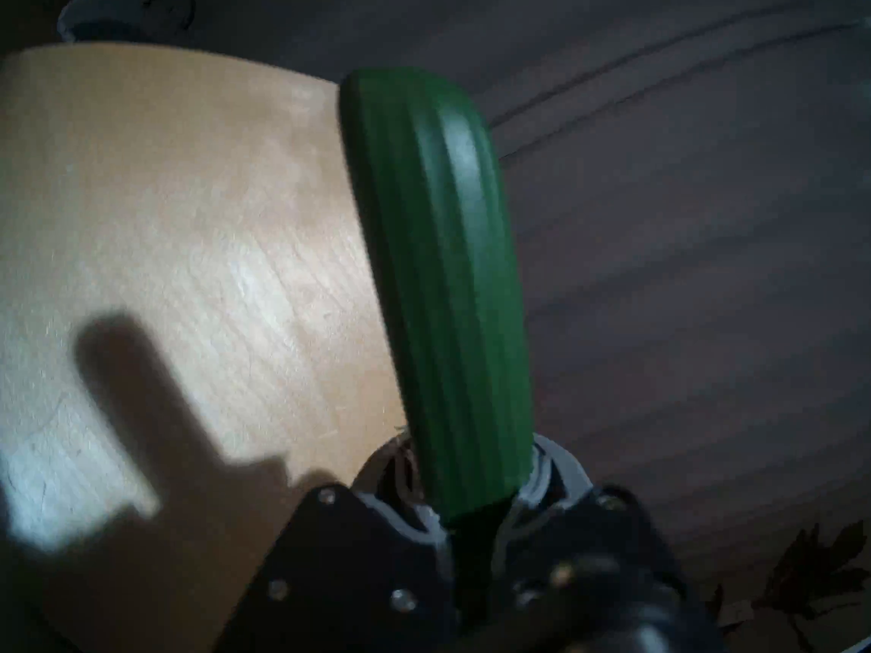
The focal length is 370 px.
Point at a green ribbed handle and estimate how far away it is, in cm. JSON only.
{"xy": [423, 168], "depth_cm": 6.1}
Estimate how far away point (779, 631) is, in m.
0.918
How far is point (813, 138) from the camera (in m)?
0.756
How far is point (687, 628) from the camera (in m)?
0.047
